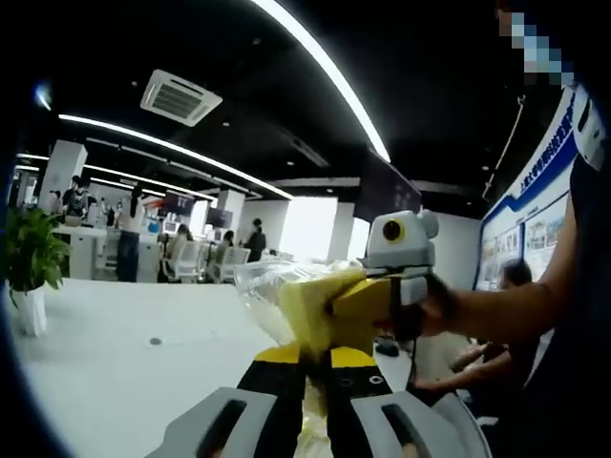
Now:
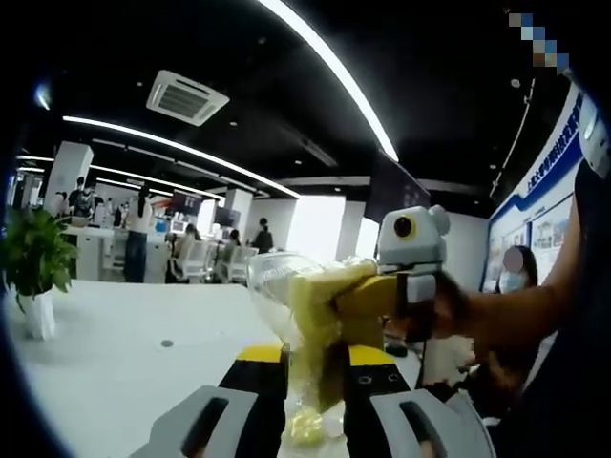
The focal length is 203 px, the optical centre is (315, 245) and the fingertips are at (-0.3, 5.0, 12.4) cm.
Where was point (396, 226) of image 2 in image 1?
[385, 230]
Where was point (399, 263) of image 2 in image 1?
[388, 266]
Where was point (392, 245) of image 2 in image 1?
[381, 249]
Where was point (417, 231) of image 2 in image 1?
[406, 235]
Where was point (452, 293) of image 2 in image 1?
[441, 294]
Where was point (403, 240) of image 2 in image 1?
[392, 244]
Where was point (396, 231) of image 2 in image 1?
[385, 235]
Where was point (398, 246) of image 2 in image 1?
[387, 250]
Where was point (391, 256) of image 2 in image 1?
[381, 259]
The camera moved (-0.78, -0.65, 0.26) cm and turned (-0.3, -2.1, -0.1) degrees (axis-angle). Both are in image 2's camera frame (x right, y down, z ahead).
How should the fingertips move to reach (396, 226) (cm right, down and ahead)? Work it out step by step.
Match in image 1: (385, 230)
Lens distortion: small
Without the rotation = (385, 230) rotated by (0.3, 2.1, 0.1) degrees = (393, 229)
Shift in x = 393 − 396 = -3 px, too small to triangulate
Estimated depth ≈ 23.0 cm
Right of the camera ≈ 9.8 cm
Down from the camera ≈ -2.3 cm
From the fingertips = (right, down, depth) − fingertips = (9.8, -2.3, 23.0) − (-0.3, 5.0, 12.4) = (10.1, -7.3, 10.6) cm
Is that point where the fingertips would close? no
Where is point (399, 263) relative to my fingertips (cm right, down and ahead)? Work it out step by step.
Match in image 1: (388, 266)
Lens distortion: small
Without the rotation = (388, 266) rotated by (0.3, 2.1, 0.1) degrees = (396, 265)
Shift in x = 396 − 399 = -3 px, too small to triangulate
Estimated depth ≈ 22.2 cm
Right of the camera ≈ 9.8 cm
Down from the camera ≈ 2.1 cm
From the fingertips = (right, down, depth) − fingertips = (9.8, 2.1, 22.2) − (-0.3, 5.0, 12.4) = (10.1, -2.9, 9.8) cm
Is that point where the fingertips would close? no
